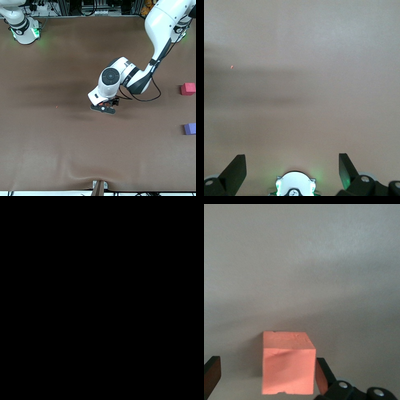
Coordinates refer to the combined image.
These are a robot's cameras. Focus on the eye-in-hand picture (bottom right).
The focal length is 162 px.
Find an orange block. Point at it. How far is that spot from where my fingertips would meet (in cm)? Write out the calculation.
Where the fingertips would meet: pixel (268, 366), depth ≈ 16.4 cm
Orange block: pixel (289, 362), depth ≈ 18.1 cm
Ahead = object depth - fingertip depth = 18.1 - 16.4 = 1.7 cm
Right of the fingertips ≈ 2.2 cm
Down from the fingertips ≈ 0.2 cm
Total distance = √(ahead² + right² + down²) = √(1.7² + 2.2² + 0.2²) = 2.8 cm
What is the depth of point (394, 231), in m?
0.218
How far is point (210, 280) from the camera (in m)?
0.217
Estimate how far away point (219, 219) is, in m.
0.205
